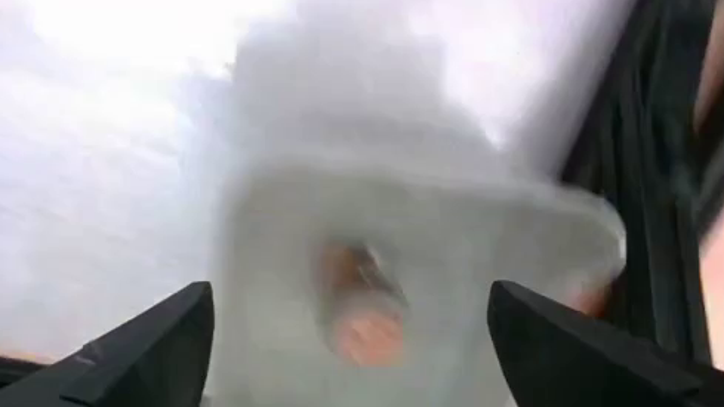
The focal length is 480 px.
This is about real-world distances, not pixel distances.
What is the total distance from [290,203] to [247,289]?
0.189ft

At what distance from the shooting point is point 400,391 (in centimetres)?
29.0

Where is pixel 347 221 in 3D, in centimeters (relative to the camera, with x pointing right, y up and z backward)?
(-0.8, -0.9, -24.8)

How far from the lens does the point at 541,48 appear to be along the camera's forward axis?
0.221 m

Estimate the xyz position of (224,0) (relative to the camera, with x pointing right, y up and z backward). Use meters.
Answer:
(-0.060, 0.087, -0.207)

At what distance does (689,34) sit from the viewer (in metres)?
0.203

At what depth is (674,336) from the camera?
0.172 meters

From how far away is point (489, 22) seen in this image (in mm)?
216

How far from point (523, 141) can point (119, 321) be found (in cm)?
24.0

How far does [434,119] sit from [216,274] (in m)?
0.140

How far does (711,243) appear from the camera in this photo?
25.6cm

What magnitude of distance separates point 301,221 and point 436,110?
0.280 ft

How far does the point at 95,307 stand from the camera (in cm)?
26.2

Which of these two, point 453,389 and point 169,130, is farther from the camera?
point 453,389

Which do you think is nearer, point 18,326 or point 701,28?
point 701,28

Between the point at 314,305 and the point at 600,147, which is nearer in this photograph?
the point at 600,147

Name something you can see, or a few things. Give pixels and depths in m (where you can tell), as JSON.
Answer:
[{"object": "tan-topped jar", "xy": [357, 310], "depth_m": 0.197}, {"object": "blurred clear bin", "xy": [416, 302]}]

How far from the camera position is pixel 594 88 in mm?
229
